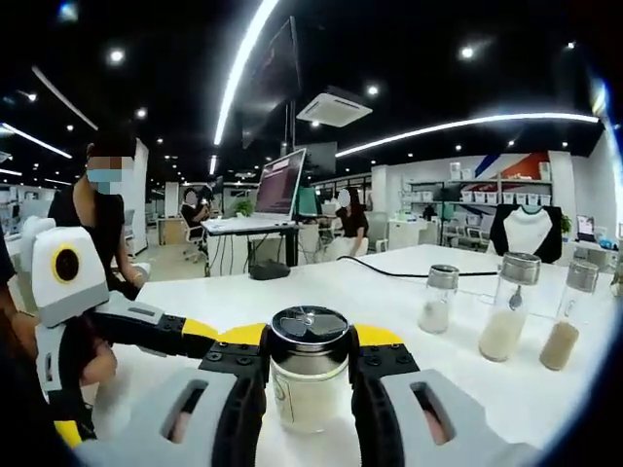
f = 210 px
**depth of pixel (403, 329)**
~24.3 centimeters.

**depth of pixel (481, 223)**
~331.6 centimeters.

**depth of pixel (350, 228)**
~223.8 centimeters.

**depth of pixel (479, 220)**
~343.7 centimeters.

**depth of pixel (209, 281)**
~42.0 centimeters.

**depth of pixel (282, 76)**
~49.6 centimeters.

